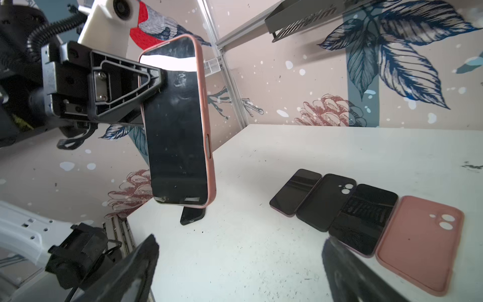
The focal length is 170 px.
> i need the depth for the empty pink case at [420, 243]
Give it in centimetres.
Approx. 26.4 centimetres
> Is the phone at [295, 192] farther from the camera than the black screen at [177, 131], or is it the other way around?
The phone
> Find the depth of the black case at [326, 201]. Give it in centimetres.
Approx. 37.9 centimetres
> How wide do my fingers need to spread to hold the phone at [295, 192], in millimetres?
Approx. 64 millimetres
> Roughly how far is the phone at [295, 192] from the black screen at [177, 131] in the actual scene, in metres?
Approx. 0.354 metres
